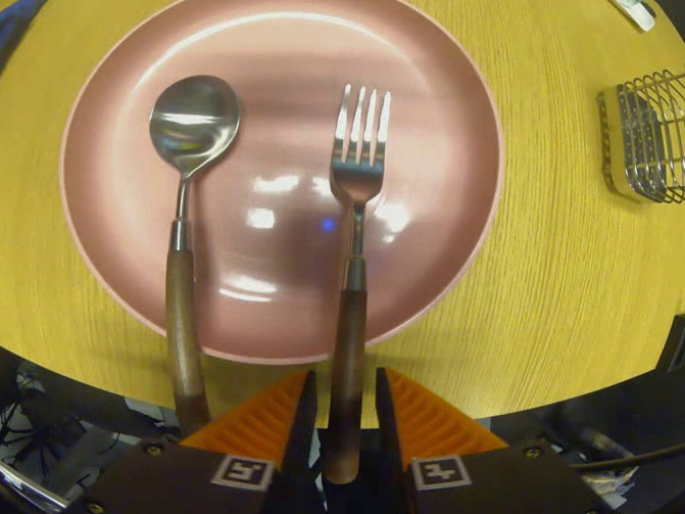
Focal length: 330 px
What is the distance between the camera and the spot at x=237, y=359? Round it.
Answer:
14 centimetres
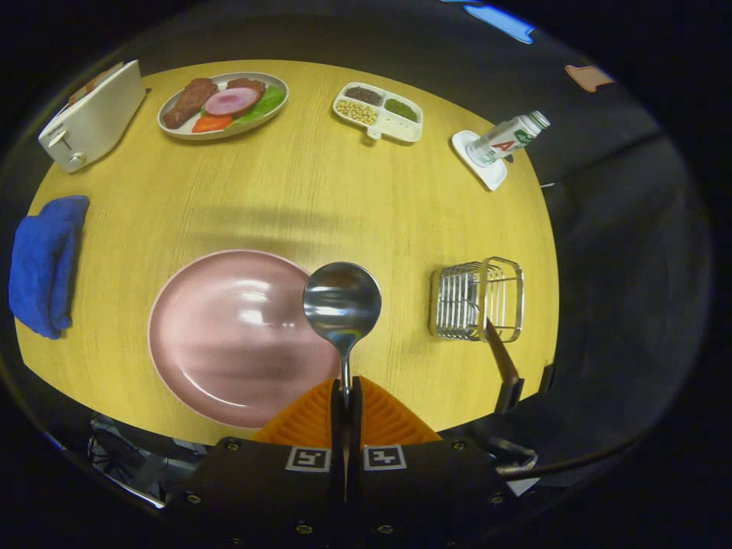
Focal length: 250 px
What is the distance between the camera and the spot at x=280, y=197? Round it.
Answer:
28 centimetres
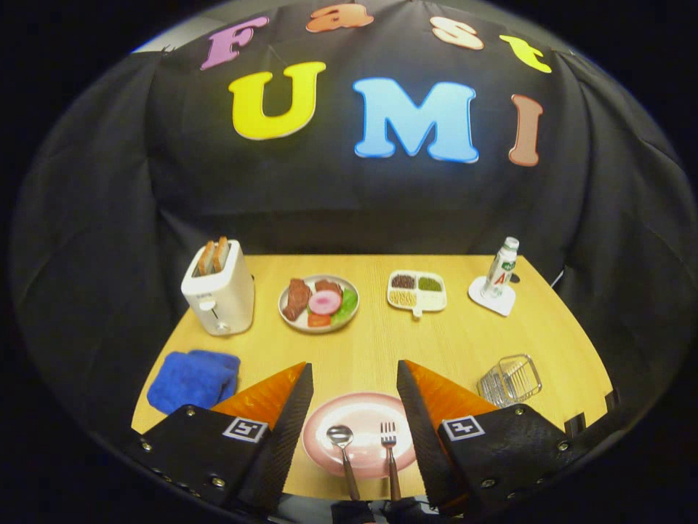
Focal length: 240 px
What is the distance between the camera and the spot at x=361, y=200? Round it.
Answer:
70 centimetres
